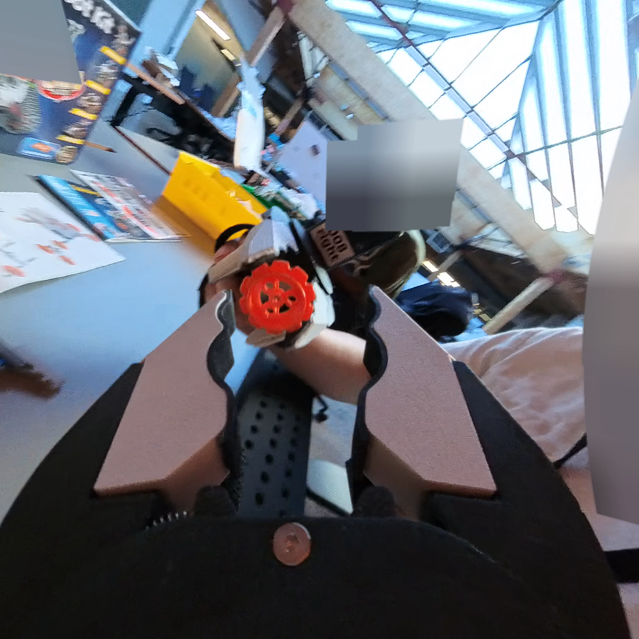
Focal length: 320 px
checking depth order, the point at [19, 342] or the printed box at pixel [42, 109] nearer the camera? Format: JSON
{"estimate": "point at [19, 342]"}
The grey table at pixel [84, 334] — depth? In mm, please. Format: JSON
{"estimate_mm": 276}
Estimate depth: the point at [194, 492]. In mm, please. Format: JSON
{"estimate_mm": 66}
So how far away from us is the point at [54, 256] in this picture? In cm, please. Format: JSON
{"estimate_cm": 31.6}
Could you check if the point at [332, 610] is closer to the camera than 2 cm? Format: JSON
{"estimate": false}
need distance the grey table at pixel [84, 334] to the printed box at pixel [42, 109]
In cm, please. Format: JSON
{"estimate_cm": 33.4}
